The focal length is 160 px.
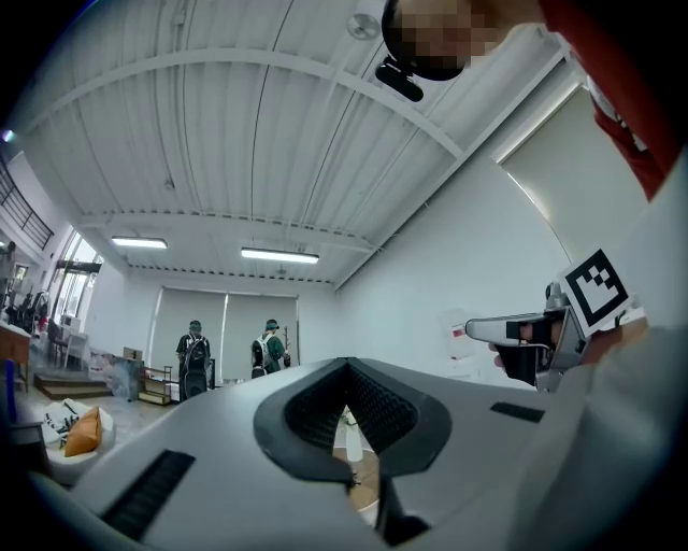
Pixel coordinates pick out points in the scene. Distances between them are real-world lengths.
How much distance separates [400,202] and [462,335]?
1.813m

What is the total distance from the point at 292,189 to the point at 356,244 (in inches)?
51.62

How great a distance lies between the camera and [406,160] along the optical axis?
1.530 metres

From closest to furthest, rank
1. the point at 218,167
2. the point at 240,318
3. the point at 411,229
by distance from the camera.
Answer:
1. the point at 218,167
2. the point at 411,229
3. the point at 240,318

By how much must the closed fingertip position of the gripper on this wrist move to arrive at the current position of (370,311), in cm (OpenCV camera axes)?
(48.8, 60.2, 281.5)

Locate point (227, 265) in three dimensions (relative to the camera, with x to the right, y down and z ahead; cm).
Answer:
(-238.7, -22.0, 293.8)

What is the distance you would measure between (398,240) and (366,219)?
600mm

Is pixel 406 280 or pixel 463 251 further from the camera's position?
pixel 406 280

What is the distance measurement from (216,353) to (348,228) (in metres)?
3.672

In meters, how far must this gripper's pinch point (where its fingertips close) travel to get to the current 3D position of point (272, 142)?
1.843

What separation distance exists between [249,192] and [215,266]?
215.3 cm

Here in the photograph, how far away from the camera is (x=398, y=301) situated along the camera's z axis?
2306 millimetres

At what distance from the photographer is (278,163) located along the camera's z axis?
1.414 m

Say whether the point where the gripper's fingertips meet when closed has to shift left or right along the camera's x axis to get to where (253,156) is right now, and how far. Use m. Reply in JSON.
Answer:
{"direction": "left", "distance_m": 0.909}

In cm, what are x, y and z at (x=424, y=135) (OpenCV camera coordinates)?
(82.2, -143.6, 124.6)

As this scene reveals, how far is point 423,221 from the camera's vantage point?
199.5 cm

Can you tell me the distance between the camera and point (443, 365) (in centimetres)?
150.1

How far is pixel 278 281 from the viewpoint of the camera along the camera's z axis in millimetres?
3767

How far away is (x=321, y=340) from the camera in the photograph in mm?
3690

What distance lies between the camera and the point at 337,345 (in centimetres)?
374.8

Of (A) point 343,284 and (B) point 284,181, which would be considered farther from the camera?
(A) point 343,284

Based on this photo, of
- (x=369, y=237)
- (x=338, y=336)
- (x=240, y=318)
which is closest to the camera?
(x=369, y=237)

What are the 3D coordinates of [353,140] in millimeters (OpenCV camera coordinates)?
(95, -1313, 1306)

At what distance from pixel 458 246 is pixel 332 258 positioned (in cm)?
226.1

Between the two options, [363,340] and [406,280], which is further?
[363,340]

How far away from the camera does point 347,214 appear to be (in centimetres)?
223.4

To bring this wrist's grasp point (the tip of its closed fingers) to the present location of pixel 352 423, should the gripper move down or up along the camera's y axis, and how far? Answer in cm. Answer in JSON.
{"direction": "down", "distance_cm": 75.2}
